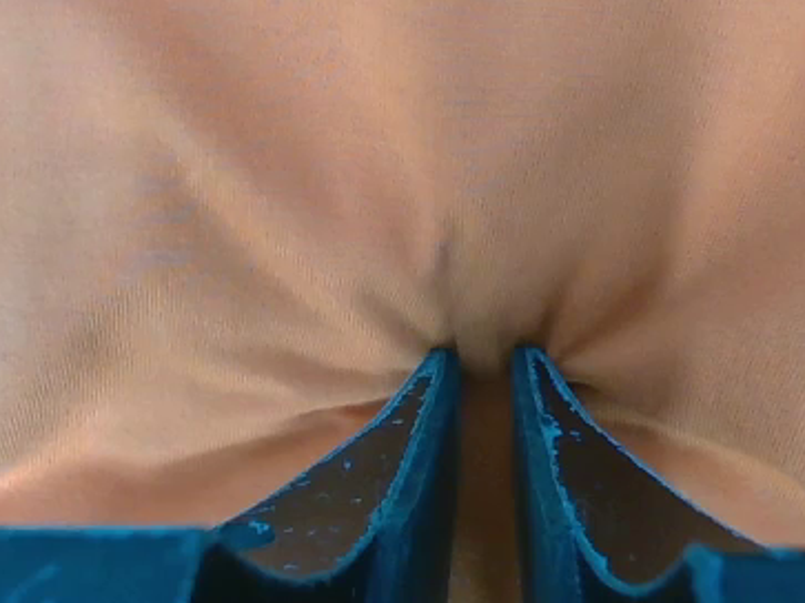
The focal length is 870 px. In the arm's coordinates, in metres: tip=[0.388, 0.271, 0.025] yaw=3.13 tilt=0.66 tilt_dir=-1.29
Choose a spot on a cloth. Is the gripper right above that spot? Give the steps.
Cloth: at (750, 63)
Spot straight below the gripper: (483, 366)
Gap right in the image ≈ 0.040 m
Gap up in the image ≈ 0.051 m
Image right, in the arm's axes = (cos(yaw), sin(yaw)) = (cos(3.13), sin(3.13)) = (-1.000, 0.012)
Image up, in the arm's axes = (-sin(yaw), cos(yaw)) = (-0.012, -1.000)
Move = gap right × image right + gap up × image up = 0.040 × (-1.000, 0.012) + 0.051 × (-0.012, -1.000) = (-0.041, -0.051) m
New position = tip + move = (0.388, 0.271) + (-0.041, -0.051) = (0.347, 0.220) m
Distance to move = √((-0.041)² + (-0.051)²) = 0.065 m
Lined up (within 0.02 m)? 0.065 ≥ 0.02, so no
